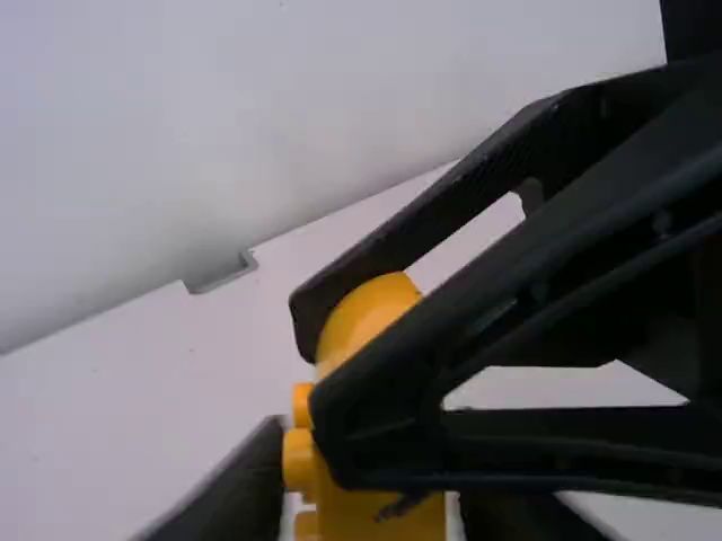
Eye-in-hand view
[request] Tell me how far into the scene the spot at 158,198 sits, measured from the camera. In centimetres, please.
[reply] 37.9 centimeters
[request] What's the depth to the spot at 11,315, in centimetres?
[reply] 35.9 centimeters
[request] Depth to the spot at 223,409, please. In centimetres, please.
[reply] 30.8 centimeters
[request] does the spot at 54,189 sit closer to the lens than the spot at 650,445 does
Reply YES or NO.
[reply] NO
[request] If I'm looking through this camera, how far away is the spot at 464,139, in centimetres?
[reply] 57.4 centimeters
